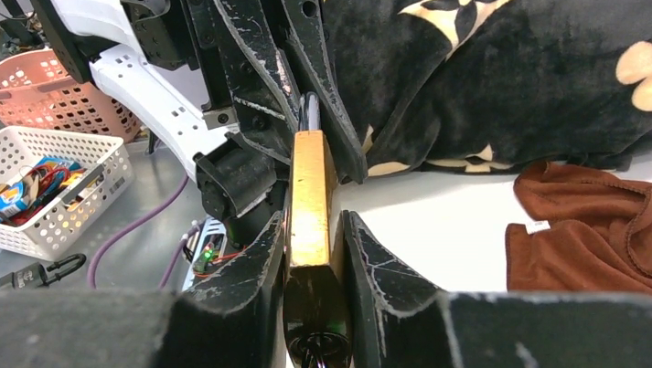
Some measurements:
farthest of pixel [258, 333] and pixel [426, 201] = pixel [426, 201]
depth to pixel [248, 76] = 199 mm
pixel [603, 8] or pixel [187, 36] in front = pixel [187, 36]
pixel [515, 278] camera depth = 424 mm
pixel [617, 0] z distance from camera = 438 mm
